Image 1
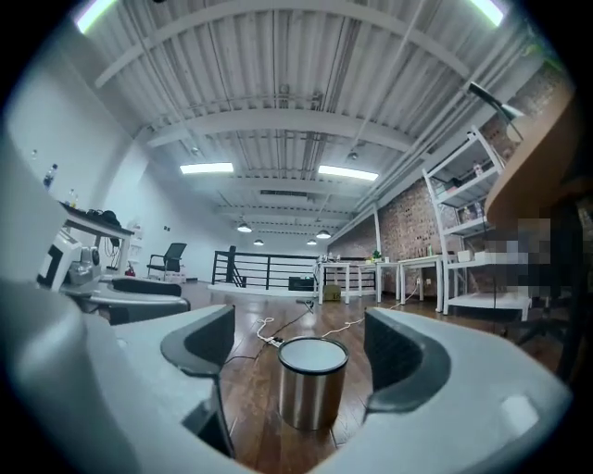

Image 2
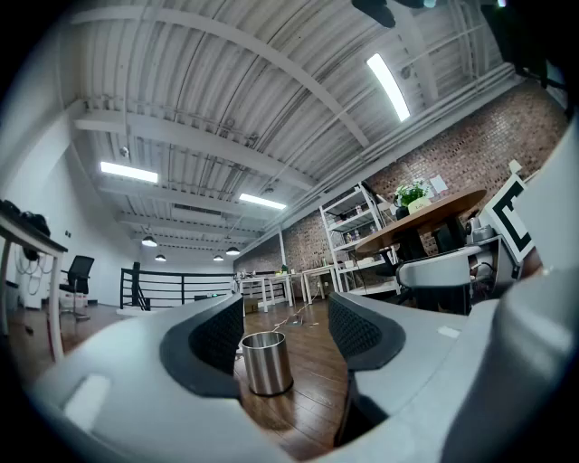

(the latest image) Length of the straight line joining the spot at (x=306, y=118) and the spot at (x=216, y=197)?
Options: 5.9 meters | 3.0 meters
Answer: 3.0 meters
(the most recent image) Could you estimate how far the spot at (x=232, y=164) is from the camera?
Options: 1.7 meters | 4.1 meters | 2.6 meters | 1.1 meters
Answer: 2.6 meters
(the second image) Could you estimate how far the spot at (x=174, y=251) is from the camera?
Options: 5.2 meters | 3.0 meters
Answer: 5.2 meters
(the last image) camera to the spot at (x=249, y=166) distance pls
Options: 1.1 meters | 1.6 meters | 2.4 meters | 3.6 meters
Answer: 2.4 meters
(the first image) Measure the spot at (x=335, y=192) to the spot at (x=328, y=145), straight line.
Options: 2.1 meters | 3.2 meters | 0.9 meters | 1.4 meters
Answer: 1.4 meters
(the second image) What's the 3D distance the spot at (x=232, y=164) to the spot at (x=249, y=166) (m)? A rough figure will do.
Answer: 0.5 meters
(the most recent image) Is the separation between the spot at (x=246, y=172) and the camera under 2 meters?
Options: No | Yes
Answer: No
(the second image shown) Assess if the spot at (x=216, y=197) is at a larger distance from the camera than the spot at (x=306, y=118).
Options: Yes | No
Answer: Yes
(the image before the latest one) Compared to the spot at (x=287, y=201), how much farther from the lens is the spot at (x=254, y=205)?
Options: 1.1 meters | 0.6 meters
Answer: 1.1 meters
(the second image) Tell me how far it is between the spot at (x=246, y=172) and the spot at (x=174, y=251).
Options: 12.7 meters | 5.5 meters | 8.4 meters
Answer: 5.5 meters
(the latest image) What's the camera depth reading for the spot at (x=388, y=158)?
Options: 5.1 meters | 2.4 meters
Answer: 2.4 meters
